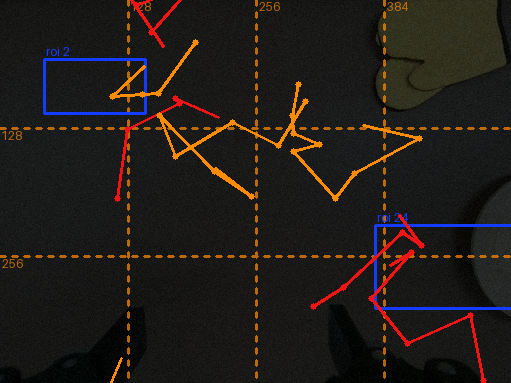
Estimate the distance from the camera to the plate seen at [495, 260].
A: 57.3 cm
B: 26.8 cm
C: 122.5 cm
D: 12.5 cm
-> A
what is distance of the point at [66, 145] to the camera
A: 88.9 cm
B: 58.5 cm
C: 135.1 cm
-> B
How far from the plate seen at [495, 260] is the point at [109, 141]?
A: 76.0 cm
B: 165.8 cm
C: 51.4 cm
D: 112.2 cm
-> A
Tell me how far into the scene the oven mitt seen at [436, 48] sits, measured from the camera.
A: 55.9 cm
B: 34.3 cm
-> A
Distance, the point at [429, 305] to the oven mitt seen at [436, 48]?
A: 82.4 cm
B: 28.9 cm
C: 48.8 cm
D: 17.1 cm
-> C
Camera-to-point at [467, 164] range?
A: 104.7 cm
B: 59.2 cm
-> B
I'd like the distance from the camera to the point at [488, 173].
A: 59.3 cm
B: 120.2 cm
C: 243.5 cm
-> A
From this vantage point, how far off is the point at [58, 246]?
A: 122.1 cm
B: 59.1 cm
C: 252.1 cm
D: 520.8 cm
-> B
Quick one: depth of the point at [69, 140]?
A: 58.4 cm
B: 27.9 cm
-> A
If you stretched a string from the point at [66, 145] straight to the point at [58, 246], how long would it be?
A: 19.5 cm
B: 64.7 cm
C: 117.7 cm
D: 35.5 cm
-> A
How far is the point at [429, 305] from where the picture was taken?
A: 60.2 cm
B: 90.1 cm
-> A
